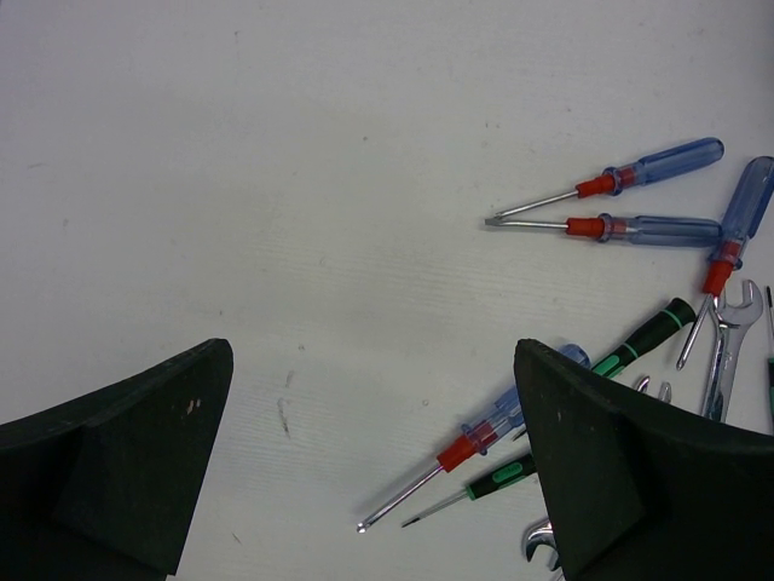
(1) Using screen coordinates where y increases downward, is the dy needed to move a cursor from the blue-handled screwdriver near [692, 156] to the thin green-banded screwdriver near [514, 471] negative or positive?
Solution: positive
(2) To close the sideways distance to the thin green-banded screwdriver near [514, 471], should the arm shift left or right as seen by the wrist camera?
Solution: right
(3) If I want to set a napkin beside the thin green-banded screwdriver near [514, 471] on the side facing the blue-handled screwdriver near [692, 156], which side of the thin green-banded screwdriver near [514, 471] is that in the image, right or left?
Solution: right
